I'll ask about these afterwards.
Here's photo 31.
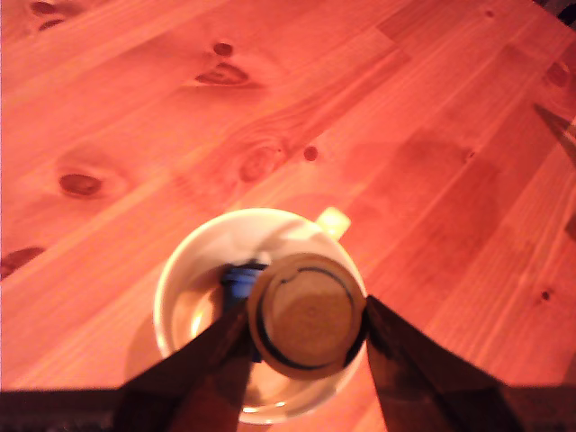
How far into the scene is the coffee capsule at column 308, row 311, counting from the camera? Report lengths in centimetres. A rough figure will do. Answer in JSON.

{"result_cm": 11}

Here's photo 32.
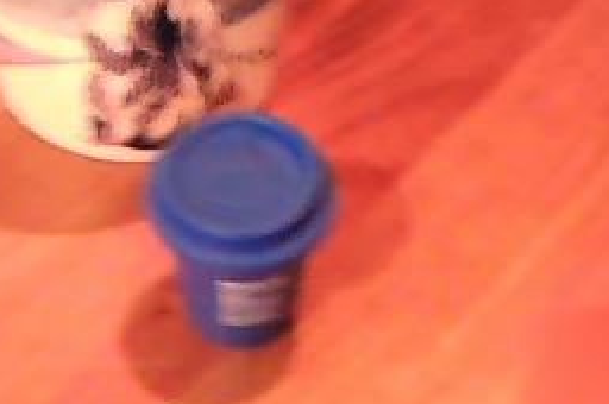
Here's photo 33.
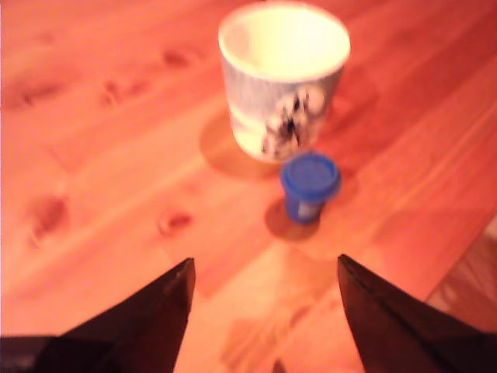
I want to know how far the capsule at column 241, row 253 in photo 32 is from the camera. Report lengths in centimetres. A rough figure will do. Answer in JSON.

{"result_cm": 20}

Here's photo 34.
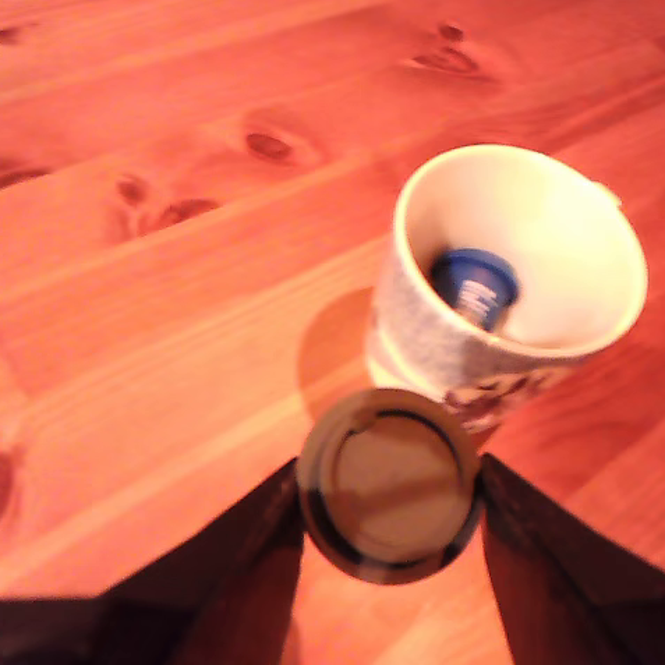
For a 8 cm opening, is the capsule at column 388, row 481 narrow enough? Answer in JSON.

{"result": true}

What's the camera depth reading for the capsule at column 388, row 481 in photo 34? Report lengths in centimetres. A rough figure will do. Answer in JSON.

{"result_cm": 12}

